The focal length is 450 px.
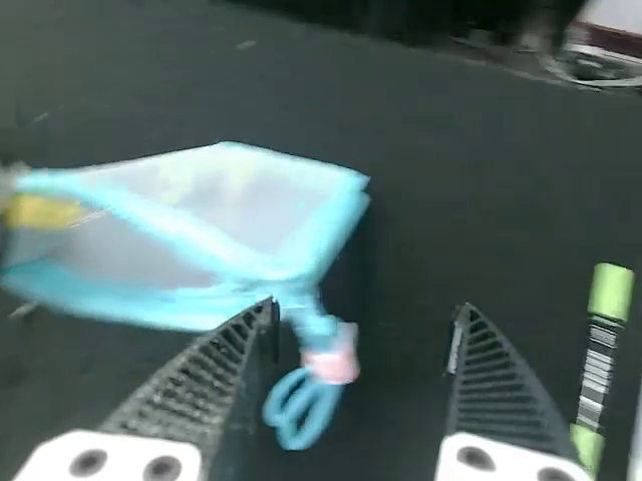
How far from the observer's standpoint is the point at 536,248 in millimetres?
309

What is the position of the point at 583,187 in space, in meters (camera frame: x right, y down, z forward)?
(0.185, -0.039, 0.330)

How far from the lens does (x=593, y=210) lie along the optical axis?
0.321m

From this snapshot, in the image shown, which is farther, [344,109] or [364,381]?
[344,109]

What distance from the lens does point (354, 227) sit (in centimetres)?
32.0

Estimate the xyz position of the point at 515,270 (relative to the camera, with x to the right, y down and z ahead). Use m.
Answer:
(0.124, 0.019, 0.302)

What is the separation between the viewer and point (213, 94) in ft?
1.304

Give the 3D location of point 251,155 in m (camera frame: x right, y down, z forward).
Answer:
(-0.059, -0.065, 0.343)

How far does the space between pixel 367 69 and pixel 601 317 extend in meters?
0.269

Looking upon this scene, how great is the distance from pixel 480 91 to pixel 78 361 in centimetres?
36.1

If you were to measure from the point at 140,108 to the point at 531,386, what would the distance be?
0.392 m

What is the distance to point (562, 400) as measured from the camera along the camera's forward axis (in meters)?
0.264

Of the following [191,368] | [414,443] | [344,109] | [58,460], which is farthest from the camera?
[344,109]

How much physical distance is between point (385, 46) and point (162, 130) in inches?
8.40

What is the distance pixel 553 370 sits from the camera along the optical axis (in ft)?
0.890

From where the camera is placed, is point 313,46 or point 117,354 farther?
point 313,46

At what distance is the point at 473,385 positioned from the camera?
9.6 centimetres

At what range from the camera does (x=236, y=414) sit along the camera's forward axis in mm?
92

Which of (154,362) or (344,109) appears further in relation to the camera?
(344,109)

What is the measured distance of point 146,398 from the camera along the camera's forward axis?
3.44 inches

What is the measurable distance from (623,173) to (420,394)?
0.741 feet

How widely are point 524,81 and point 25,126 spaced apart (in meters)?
0.428

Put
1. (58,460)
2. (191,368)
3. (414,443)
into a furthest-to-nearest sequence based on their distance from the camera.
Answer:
(414,443) > (191,368) > (58,460)
